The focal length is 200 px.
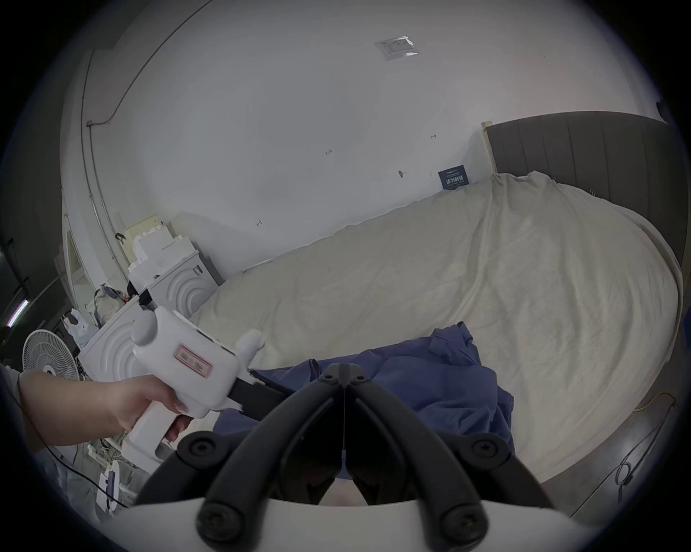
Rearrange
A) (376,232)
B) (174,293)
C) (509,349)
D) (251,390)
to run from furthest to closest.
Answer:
(174,293) > (376,232) > (509,349) > (251,390)

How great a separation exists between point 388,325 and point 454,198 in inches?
30.16

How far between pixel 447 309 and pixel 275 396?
0.989 feet

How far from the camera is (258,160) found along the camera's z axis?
110.2 cm

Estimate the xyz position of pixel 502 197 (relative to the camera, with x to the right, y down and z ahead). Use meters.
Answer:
(0.577, -0.292, 0.570)

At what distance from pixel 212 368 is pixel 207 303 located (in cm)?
117.3

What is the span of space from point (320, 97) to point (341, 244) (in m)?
0.91

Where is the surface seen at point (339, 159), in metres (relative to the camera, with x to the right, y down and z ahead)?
(-0.036, -0.685, 1.071)

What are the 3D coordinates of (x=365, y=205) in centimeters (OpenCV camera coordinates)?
(12.2, -43.2, 119.0)

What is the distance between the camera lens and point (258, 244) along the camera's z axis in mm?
1395

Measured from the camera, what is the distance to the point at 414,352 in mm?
254

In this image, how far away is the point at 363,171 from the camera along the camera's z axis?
1.09 meters

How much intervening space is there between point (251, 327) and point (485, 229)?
2.435ft

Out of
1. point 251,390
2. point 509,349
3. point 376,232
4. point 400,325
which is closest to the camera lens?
point 251,390

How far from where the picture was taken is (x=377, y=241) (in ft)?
2.40

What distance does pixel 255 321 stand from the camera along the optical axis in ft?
1.97

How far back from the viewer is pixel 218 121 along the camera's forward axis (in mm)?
956

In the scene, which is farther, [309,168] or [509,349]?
[309,168]

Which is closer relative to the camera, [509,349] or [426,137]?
[509,349]

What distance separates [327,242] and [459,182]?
0.88 meters

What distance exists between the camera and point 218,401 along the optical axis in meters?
0.14

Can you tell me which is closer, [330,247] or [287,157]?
[330,247]

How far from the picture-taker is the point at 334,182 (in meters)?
1.14
